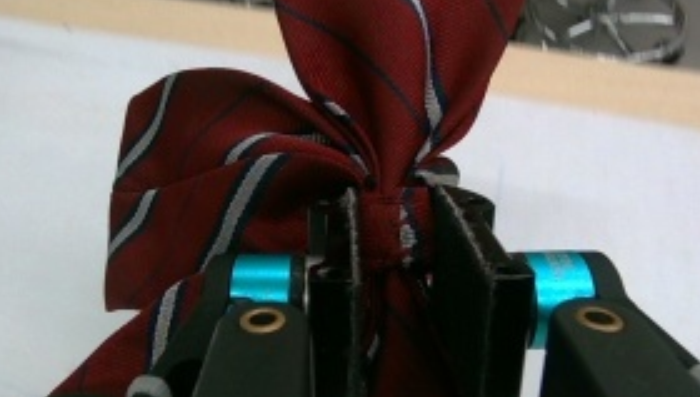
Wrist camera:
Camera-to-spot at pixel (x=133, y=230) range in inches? 6
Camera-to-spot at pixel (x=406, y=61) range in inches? 4
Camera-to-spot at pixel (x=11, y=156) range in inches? 11
